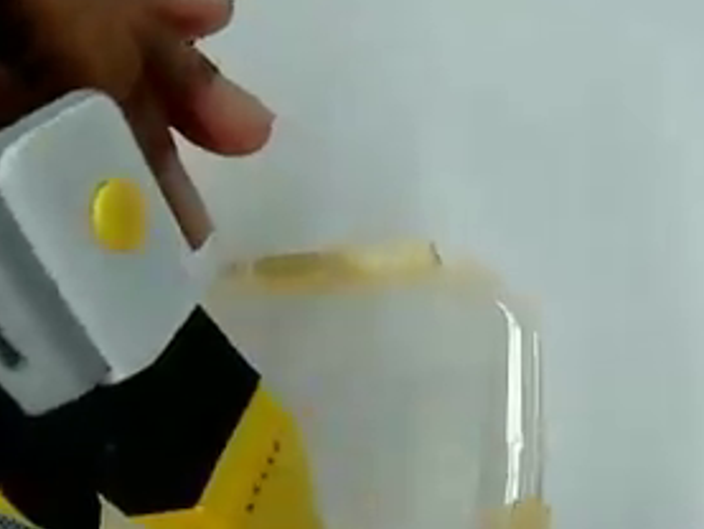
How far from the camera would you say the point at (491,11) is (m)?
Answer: About 0.288 m from the camera.
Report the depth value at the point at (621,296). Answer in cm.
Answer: About 18.3 cm from the camera.
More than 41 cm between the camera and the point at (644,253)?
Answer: no
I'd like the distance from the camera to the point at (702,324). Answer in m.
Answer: 0.167 m or so.
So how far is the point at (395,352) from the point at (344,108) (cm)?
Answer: Just about 14.6 cm.
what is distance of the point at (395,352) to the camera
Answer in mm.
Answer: About 203 mm.
